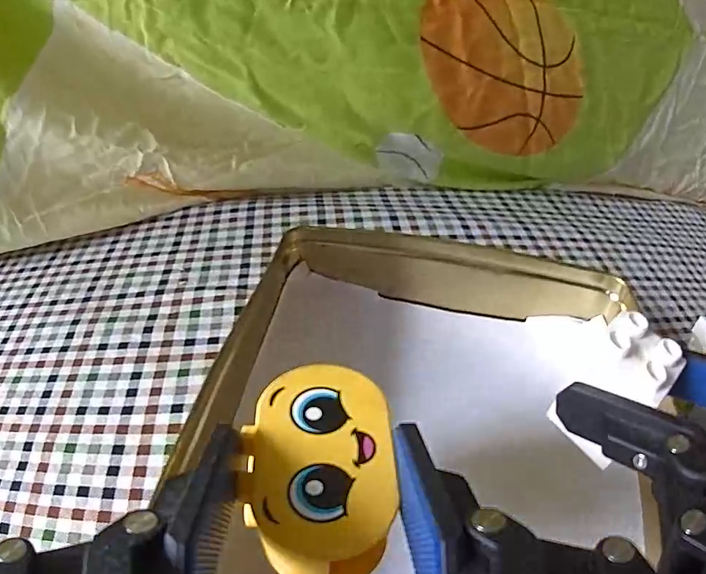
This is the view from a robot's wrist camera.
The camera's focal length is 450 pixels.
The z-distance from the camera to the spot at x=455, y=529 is 74 mm.
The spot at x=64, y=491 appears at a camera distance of 161 mm.
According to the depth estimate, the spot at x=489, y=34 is 282 mm from the camera.
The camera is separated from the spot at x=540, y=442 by 193 mm.
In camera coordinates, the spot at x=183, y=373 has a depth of 226 mm.
